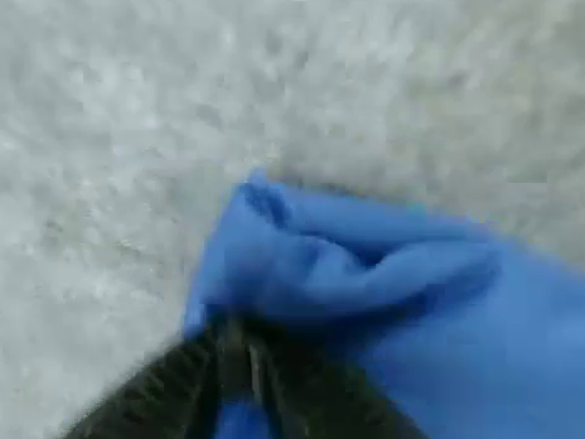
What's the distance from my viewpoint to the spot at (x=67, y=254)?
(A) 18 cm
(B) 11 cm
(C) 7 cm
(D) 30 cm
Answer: B
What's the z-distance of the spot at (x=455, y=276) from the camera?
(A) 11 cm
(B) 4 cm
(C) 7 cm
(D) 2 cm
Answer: A
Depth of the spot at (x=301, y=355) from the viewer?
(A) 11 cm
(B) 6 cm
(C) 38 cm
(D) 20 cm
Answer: A
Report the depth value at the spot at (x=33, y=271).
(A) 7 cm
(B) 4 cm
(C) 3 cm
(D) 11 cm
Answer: D
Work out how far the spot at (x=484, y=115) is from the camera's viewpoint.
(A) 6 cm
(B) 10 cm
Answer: B
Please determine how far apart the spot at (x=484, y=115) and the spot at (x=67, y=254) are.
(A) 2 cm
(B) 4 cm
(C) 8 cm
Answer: C
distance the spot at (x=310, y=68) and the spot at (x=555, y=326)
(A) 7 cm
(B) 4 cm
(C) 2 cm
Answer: A
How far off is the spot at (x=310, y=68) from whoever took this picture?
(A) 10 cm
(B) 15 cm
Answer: A
